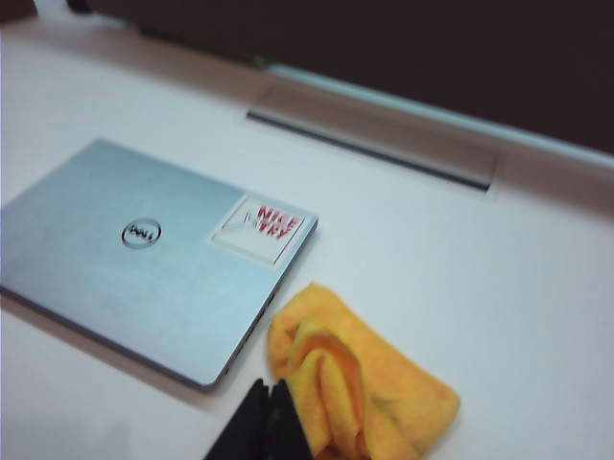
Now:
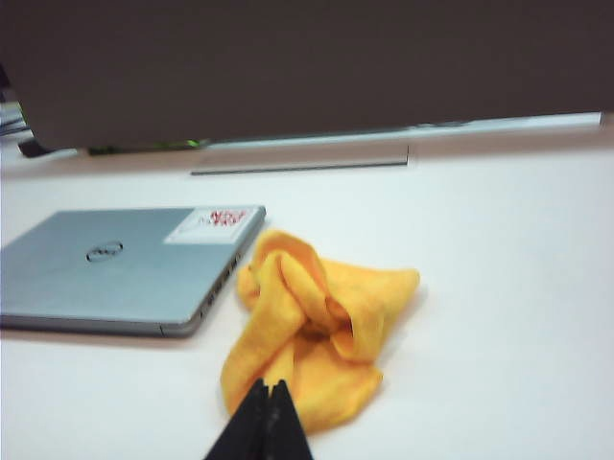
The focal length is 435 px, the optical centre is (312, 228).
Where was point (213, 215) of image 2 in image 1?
[261, 212]
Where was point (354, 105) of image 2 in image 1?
[454, 86]
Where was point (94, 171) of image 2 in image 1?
[142, 67]
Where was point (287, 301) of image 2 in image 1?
[317, 419]
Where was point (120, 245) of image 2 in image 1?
[158, 229]
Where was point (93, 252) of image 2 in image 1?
[129, 230]
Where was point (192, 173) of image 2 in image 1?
[248, 115]
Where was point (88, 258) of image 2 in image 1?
[123, 238]
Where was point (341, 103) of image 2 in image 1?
[439, 77]
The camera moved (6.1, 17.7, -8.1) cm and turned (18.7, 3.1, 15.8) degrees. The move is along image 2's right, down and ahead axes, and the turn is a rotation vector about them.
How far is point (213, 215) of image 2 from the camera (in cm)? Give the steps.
Match in image 1: (261, 212)
Lens distortion: small
With the camera's turn undone = (261, 212) rotated by (-18.7, -3.1, -15.8) degrees = (252, 375)
Shift in y = 375 − 215 = 160 px
Pixels from centre = 375 − 228 = 147 px
Depth = (focal length × move down − pixels from centre × move ahead) / shift = (435 × 17.7 − 147 × (-8.1)) / 160 = (7699.5 − (-1190.7)) / 160 = 8890.2 / 160 = 55.6 cm
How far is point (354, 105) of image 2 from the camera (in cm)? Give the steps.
Match in image 1: (454, 86)
Lens distortion: small
With the camera's turn undone = (454, 86) rotated by (-18.7, -3.1, -15.8) degrees = (399, 205)
Shift in y = 205 − 105 = 100 px
Pixels from centre = 205 − 228 = -23 px
Depth = (focal length × move down − pixels from centre × move ahead) / shift = (435 × 17.7 − (-23) × (-8.1)) / 100 = (7699.5 − 186.3) / 100 = 7513.2 / 100 = 75.1 cm
